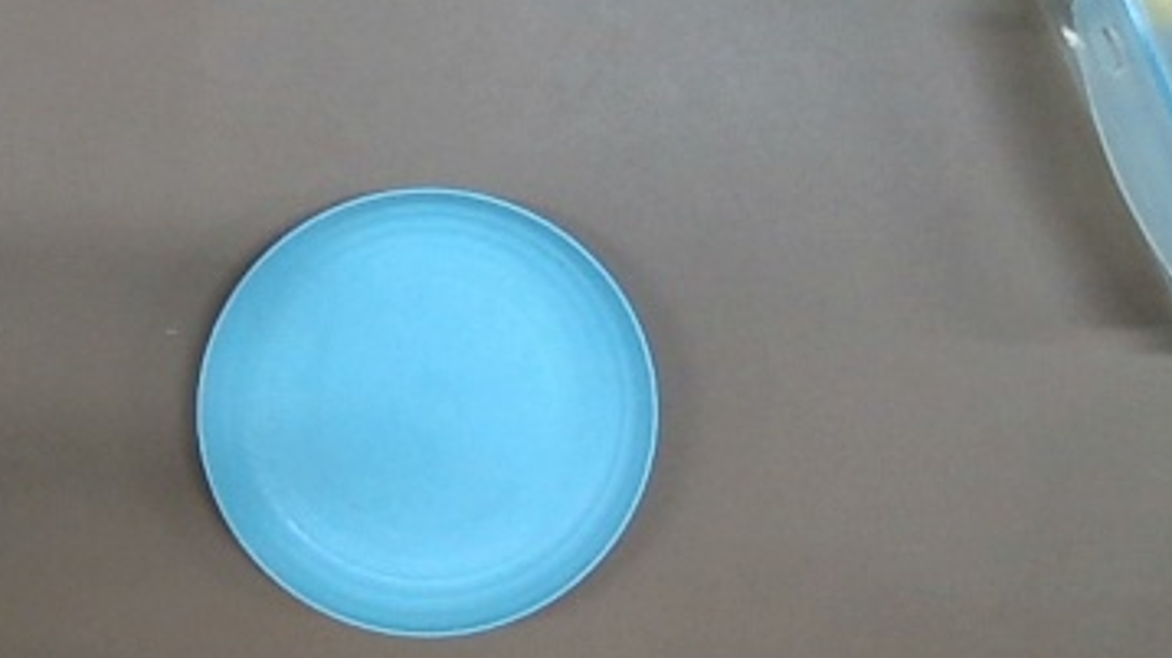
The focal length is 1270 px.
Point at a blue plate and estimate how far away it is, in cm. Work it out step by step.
Position in the image: (427, 397)
Endpoints: (198, 412), (656, 412)
Span in pixels = 656 - 198 = 458 px
Physical span ≈ 20.2 cm
Depth = focal length * physical span / span in pixels = 1270 * 20.2 / 458 = 56.0 cm
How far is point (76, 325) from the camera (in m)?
0.565
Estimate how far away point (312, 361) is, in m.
0.565
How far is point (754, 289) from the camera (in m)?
0.561
